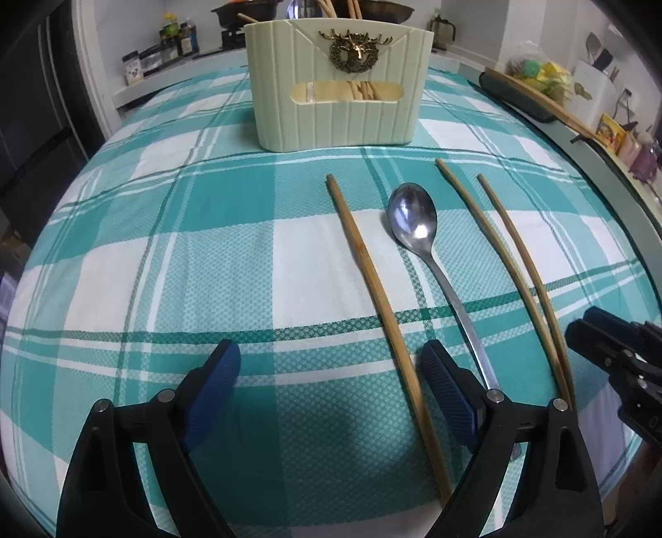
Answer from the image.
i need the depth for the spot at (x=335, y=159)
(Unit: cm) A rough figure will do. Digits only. 20
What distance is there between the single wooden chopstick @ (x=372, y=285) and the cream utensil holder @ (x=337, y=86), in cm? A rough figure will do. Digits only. 16
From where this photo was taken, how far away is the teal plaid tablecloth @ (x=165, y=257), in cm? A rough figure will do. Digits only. 15
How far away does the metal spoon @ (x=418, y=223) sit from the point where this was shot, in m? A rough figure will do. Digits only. 0.14
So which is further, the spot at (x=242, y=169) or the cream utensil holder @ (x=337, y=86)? spot at (x=242, y=169)
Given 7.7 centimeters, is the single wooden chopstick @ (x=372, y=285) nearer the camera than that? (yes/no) no
